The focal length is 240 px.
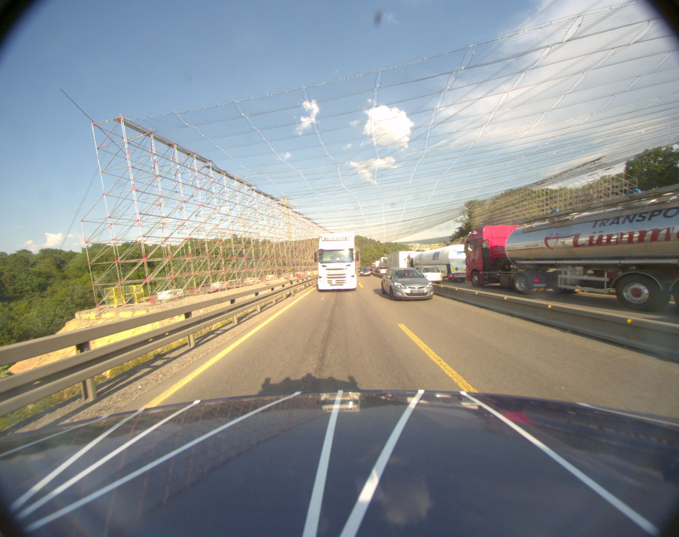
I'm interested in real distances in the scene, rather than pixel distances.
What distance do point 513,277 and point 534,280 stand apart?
163 centimetres

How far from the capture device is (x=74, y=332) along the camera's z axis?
20.0m

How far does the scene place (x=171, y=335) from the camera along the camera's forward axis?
4.02 m

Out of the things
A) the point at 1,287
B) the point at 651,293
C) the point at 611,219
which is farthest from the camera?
the point at 1,287

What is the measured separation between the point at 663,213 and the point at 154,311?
1072 inches

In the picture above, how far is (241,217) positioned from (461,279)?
3069cm

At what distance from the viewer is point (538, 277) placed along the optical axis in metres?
10.7

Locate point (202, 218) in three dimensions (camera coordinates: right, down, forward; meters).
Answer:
(-18.87, -7.26, 32.60)

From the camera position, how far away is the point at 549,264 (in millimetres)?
9901

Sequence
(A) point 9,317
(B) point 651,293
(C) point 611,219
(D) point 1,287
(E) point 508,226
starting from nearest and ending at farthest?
(B) point 651,293 < (C) point 611,219 < (E) point 508,226 < (A) point 9,317 < (D) point 1,287

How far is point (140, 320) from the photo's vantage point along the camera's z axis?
62.7ft

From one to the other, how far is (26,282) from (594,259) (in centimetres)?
10741

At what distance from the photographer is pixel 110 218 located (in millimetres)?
21365

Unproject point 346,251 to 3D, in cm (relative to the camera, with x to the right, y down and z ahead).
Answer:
(40, -133, 1592)

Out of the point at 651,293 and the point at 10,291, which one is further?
the point at 10,291

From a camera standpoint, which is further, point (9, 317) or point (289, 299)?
point (9, 317)

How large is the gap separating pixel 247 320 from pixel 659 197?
12.7m

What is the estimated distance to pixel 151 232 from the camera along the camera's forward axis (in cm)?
2656

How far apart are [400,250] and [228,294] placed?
2588 cm

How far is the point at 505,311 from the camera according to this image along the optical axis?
7.10m

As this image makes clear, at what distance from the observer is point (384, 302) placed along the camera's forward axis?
10.7m

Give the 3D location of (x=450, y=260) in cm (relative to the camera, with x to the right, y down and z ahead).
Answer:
(905, -85, 1971)

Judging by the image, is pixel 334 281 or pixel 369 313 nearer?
pixel 369 313
